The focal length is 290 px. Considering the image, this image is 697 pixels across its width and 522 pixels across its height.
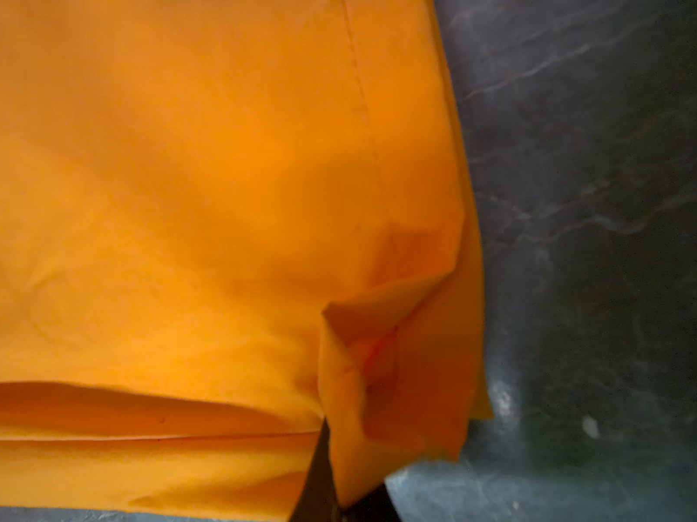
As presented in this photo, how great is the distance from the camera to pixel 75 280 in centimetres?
10.6

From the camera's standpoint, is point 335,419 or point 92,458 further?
point 92,458

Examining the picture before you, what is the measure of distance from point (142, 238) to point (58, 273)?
4.2 cm

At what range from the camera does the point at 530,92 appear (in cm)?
8.0

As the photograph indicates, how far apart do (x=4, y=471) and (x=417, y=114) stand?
0.214 metres

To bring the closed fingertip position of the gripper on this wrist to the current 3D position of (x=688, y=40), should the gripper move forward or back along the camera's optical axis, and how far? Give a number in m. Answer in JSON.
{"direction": "back", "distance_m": 0.023}

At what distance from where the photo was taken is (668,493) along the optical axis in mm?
85

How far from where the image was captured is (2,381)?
0.121m

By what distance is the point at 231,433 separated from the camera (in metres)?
0.105

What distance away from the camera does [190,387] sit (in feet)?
0.341

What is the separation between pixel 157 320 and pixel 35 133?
78 millimetres

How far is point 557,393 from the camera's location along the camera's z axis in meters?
0.088

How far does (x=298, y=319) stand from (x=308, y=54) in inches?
2.97

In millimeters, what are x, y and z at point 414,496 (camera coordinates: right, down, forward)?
(22, 74, 101)

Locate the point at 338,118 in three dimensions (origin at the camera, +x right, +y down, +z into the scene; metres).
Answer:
(-0.003, -0.040, 0.086)

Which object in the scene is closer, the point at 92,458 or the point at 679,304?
the point at 679,304

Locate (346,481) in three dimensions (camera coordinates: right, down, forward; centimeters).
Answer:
(-0.1, 4.5, 6.5)

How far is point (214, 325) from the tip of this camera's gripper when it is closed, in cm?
5.0

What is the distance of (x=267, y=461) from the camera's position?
10.4 centimetres

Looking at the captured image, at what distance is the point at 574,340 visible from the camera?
86 mm

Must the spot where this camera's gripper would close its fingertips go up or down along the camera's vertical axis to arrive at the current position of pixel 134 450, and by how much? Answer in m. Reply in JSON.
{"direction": "down", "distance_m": 0.018}

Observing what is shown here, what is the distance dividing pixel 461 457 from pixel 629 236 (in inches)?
3.02

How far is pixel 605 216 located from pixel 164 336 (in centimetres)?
14.0

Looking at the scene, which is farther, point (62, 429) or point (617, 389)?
point (62, 429)

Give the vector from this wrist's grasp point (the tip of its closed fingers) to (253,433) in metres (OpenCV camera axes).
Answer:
(-0.030, 0.009, 0.009)
